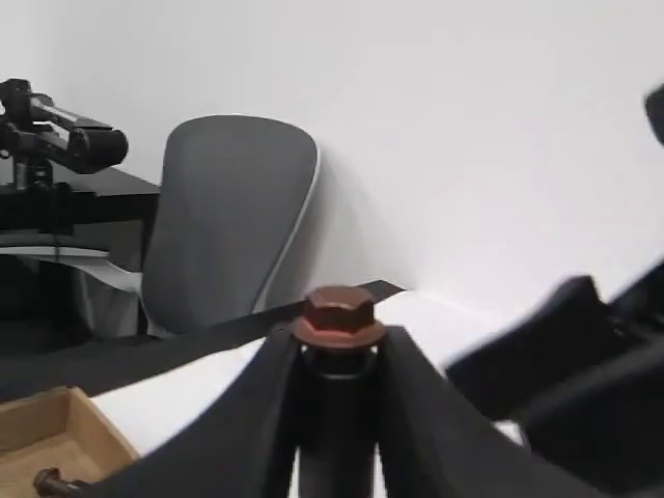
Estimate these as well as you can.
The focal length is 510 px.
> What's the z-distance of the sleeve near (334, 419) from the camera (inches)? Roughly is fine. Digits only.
4
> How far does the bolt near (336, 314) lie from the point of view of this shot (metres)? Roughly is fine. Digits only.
0.10
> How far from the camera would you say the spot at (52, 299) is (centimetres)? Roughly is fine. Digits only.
202
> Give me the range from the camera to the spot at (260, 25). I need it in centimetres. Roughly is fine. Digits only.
104
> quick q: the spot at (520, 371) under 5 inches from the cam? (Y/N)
N.
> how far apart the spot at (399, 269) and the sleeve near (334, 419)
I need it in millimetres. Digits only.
821
